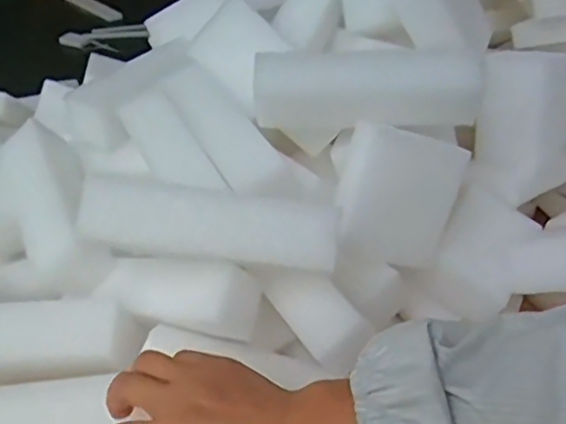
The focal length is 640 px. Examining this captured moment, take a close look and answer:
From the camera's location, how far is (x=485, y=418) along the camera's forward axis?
0.316 metres

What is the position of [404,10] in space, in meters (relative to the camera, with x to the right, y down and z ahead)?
(0.119, -0.195, 0.627)

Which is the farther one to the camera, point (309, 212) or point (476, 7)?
point (476, 7)

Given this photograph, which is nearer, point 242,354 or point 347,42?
point 242,354

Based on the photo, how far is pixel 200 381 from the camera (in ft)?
1.250

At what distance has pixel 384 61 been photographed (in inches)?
22.95

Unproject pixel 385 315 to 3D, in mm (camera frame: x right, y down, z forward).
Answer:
(105, 106, 650)

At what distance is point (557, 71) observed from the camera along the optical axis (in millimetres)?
647

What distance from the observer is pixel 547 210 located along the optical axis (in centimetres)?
82.2

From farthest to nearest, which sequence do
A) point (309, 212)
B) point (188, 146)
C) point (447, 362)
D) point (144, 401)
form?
point (188, 146)
point (309, 212)
point (144, 401)
point (447, 362)

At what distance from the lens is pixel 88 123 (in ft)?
2.128

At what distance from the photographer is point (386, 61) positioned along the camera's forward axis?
58.3 cm

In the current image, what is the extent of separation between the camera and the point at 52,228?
0.568 metres

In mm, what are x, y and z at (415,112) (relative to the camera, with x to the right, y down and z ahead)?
(124, -93, 599)

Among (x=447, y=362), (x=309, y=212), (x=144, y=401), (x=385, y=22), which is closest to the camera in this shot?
(x=447, y=362)

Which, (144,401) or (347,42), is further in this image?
(347,42)

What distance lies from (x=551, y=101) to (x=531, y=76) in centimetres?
3.9

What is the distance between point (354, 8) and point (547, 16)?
9.57 inches

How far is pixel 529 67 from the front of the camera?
2.096 ft

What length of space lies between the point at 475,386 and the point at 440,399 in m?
0.020

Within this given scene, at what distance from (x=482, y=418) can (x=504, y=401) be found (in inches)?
0.58

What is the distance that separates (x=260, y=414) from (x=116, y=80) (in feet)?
1.342

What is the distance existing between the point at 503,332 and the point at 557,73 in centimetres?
38.8
